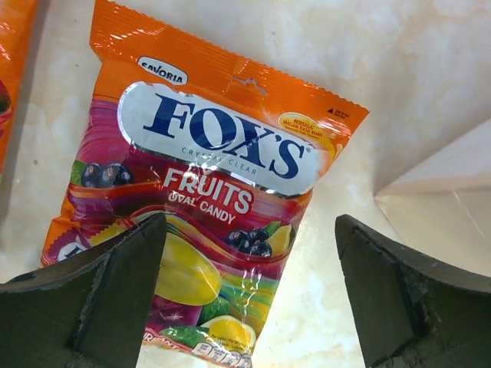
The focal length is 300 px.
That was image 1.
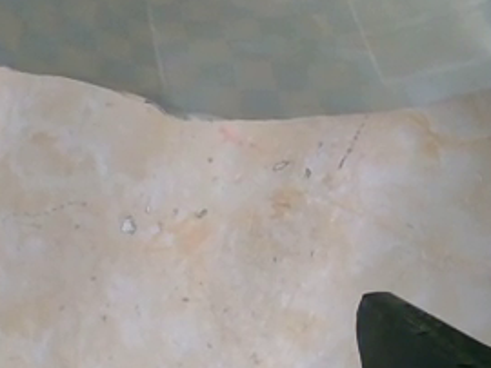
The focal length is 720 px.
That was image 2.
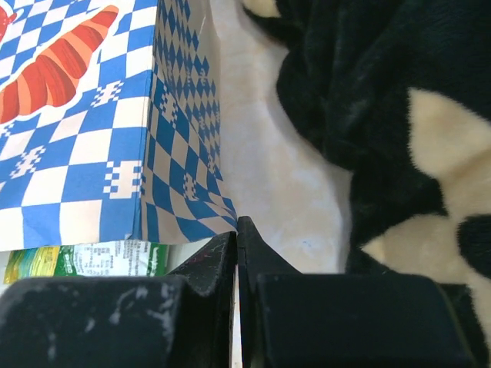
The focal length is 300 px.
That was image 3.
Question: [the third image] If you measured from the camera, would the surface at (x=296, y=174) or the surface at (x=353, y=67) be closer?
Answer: Should be the surface at (x=353, y=67).

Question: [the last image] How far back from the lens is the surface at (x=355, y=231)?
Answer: Roughly 23.1 cm from the viewpoint.

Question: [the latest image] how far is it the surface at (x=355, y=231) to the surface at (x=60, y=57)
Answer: About 22.9 cm, straight-line.

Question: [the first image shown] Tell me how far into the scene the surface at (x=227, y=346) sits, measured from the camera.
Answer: It's 15.4 cm away.

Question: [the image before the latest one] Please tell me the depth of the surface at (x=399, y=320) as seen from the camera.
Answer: Estimated at 13.0 cm.

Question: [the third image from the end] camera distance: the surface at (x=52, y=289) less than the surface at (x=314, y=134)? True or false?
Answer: True.

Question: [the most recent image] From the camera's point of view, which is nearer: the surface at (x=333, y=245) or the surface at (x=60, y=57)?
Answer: The surface at (x=60, y=57), I think.

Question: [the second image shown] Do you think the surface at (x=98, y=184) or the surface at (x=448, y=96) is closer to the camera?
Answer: The surface at (x=448, y=96), I think.

